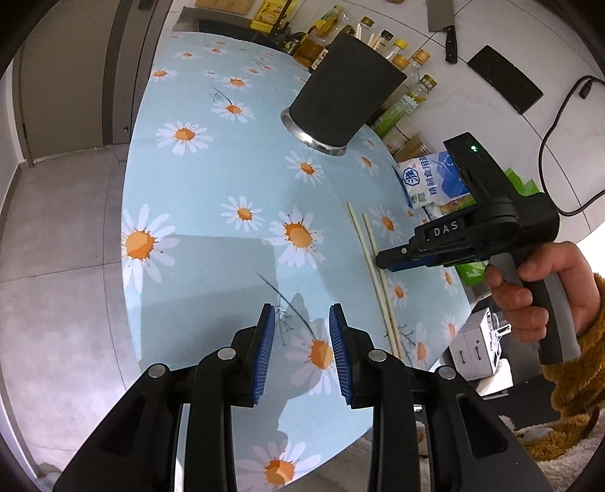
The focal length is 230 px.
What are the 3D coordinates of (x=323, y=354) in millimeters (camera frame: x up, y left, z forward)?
(-78, -15, 169)

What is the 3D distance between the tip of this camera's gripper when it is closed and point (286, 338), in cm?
4.2

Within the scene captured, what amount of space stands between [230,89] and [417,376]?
15.71 inches

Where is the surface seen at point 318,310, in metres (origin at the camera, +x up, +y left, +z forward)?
(-0.047, -0.012, 0.186)

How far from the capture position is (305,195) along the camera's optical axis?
246mm

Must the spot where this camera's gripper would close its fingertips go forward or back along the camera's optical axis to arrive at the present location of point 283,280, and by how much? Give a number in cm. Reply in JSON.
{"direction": "forward", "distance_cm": 5.2}

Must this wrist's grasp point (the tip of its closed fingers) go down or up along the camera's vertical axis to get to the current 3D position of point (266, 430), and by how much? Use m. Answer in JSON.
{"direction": "down", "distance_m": 0.081}

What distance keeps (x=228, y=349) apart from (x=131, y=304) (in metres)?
0.087

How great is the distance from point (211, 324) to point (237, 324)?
18 millimetres

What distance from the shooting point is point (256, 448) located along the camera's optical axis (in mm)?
110

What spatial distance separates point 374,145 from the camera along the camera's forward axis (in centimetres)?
44.3

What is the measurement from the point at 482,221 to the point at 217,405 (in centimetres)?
17.6

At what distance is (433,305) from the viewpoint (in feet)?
0.919

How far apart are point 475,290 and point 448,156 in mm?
279

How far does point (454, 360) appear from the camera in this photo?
1.493 metres

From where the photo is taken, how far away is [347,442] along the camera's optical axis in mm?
138

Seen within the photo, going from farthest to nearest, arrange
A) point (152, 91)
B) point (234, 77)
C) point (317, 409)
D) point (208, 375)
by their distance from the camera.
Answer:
point (234, 77)
point (152, 91)
point (317, 409)
point (208, 375)

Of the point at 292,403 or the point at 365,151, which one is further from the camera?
the point at 365,151

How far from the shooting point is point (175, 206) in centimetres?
16.2

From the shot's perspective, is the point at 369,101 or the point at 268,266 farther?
the point at 369,101

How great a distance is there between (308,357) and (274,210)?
0.131 metres

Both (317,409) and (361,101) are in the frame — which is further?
(361,101)

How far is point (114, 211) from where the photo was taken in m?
0.741

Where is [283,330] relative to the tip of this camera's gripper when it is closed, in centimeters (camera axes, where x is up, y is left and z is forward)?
(-2.1, 1.5, 3.2)

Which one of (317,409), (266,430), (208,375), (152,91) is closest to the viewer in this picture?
(208,375)

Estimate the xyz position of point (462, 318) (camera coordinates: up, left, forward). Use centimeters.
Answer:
(-10.9, -26.6, 31.6)

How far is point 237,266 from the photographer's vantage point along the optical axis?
168 millimetres
